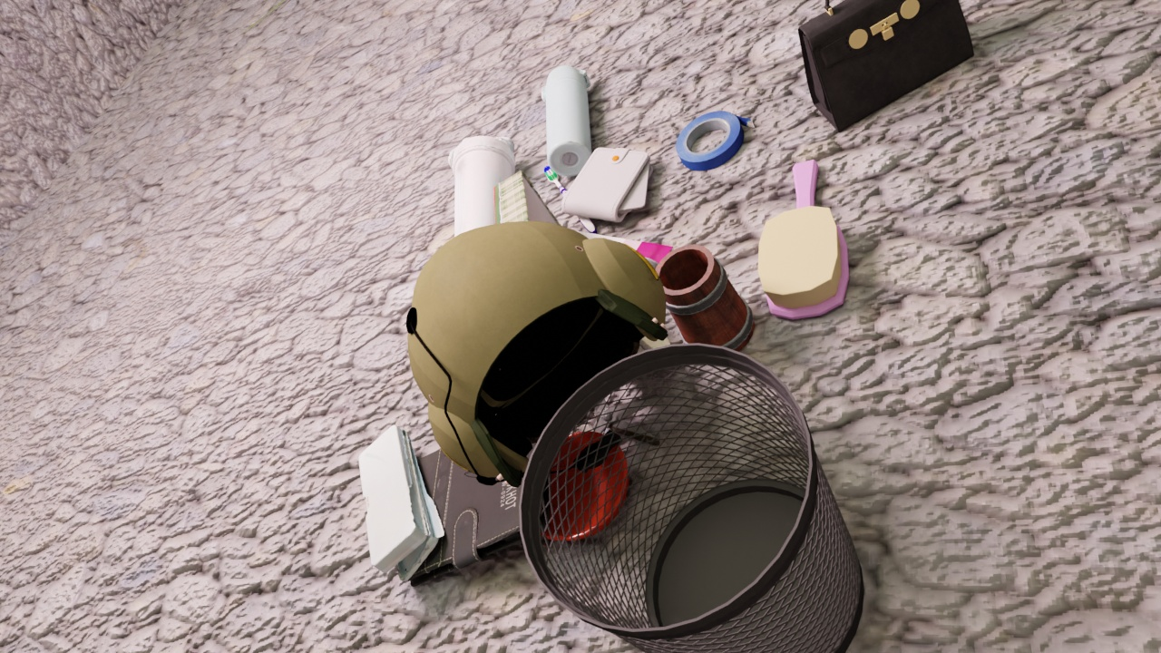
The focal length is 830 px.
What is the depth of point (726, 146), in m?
1.10
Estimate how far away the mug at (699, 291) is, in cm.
89.5
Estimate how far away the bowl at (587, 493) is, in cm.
86.2
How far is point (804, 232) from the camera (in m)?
0.91
